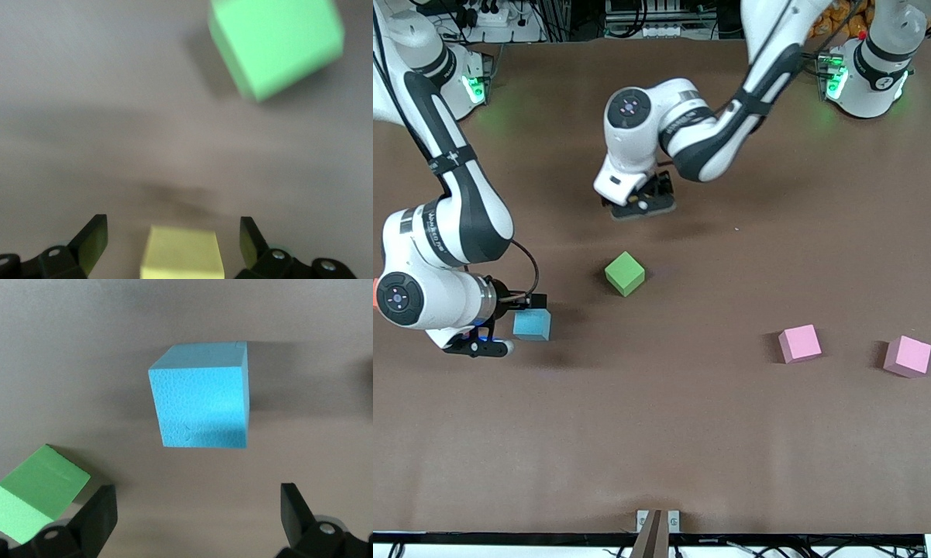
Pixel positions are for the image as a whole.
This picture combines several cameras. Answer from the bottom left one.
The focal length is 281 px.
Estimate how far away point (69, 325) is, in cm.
23.1
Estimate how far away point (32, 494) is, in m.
0.255
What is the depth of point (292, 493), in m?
0.135
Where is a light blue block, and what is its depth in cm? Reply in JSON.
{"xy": [201, 396], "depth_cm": 17.2}
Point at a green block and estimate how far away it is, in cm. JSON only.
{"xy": [35, 492], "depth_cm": 25.7}
